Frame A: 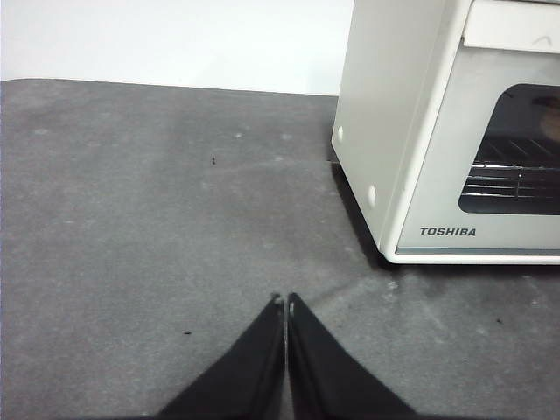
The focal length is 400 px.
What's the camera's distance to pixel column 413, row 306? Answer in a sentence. It's 0.29 m away.
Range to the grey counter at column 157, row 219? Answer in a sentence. It's 0.35 m away.
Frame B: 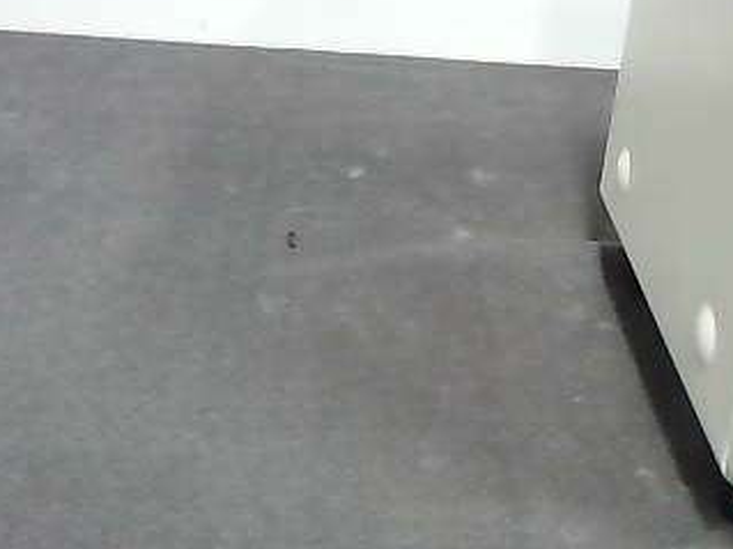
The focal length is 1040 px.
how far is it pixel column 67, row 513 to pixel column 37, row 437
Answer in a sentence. The distance is about 0.04 m.
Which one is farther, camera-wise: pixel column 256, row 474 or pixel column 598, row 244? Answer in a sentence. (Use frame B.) Pixel column 598, row 244 sits farther back.
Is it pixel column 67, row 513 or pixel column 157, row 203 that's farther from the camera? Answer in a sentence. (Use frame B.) It would be pixel column 157, row 203.
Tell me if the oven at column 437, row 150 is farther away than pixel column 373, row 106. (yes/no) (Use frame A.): No
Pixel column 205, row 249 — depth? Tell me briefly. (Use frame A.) Approximately 0.32 m.
